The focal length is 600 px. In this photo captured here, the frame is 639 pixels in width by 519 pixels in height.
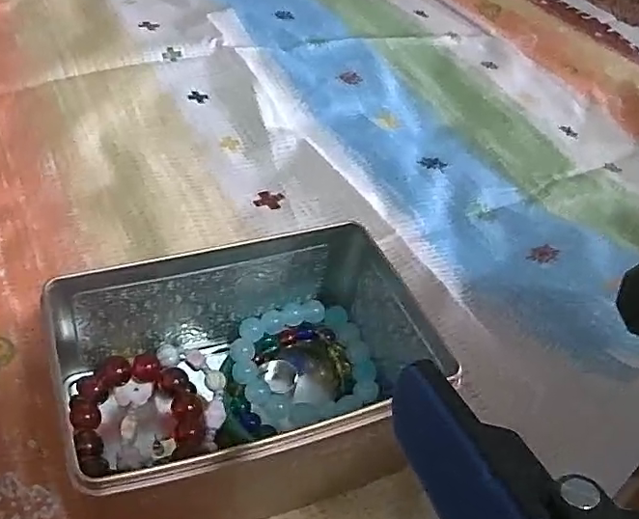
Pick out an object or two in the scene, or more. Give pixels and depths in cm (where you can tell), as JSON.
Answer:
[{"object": "pale blue bead bracelet", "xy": [301, 354]}, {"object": "metal tin", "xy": [243, 475], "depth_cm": 18.6}, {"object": "red bead bracelet", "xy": [142, 401]}]

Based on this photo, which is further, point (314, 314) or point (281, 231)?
point (281, 231)

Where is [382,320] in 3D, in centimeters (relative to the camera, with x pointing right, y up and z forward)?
(2.8, -2.7, 26.0)

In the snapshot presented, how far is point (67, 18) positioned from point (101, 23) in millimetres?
37

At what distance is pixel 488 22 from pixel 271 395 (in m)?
0.592

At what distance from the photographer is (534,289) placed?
0.355 meters

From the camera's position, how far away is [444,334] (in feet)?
1.015

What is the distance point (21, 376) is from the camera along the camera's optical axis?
0.246 meters

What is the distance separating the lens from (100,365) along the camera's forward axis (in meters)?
0.246

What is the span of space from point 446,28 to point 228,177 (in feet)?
1.265

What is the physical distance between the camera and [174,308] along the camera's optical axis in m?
0.250

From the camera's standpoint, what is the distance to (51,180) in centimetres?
33.6

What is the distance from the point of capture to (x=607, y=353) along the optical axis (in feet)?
1.056

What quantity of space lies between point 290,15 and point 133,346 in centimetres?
41.1

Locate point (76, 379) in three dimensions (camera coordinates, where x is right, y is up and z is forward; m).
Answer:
(-0.101, -0.053, 0.236)

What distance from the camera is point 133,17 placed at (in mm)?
489

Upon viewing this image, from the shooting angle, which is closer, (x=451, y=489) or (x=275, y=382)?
(x=451, y=489)

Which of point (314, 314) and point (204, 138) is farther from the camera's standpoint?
point (204, 138)
